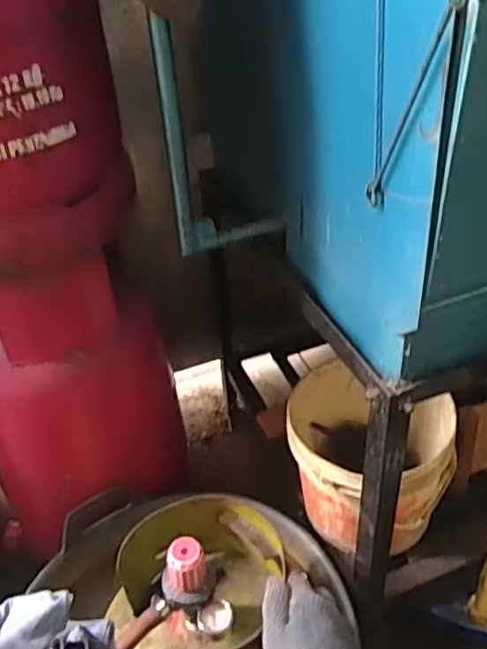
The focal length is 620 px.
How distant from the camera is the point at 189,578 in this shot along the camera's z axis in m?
0.60

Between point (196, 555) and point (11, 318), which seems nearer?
point (196, 555)

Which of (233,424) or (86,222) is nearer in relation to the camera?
(86,222)

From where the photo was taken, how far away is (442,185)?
1.360 ft

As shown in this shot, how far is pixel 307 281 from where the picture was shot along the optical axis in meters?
0.68

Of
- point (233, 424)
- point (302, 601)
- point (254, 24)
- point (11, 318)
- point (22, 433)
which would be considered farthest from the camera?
point (233, 424)

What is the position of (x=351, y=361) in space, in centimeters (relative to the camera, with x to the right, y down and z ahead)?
(10.6, 3.7, 60.8)

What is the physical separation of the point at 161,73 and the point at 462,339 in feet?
1.21

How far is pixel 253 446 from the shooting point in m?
1.15

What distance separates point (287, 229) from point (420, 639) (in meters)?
0.61

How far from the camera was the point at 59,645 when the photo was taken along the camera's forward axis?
0.45 m

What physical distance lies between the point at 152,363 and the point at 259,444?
0.40 m

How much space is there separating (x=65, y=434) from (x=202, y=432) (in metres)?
0.45

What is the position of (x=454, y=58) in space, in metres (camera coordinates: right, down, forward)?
(0.124, -0.157, 0.363)

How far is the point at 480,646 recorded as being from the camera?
0.84 m

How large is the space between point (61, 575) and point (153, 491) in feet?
0.53

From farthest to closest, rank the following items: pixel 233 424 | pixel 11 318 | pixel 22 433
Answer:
pixel 233 424 > pixel 22 433 > pixel 11 318

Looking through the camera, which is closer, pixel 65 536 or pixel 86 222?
pixel 86 222

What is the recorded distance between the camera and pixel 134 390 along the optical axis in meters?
0.79

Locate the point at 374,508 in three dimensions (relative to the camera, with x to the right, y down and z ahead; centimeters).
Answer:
(13.6, 19.1, 64.3)

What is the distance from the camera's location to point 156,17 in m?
0.54

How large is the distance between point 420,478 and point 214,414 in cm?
59.9

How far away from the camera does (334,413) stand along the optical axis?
2.796 feet
